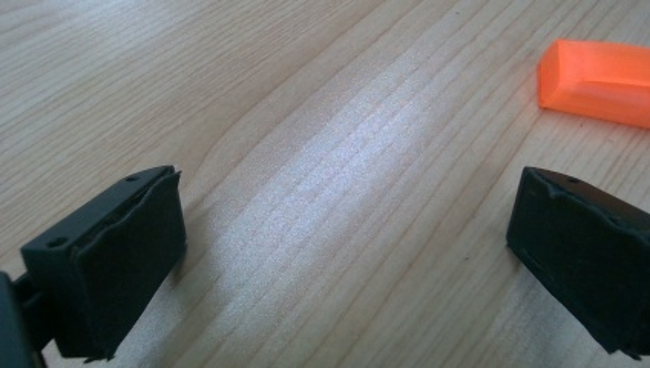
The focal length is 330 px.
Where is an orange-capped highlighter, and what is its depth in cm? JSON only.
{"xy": [592, 72], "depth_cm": 10.4}
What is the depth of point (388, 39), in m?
0.126
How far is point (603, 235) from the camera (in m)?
0.062
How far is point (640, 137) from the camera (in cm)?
11.0
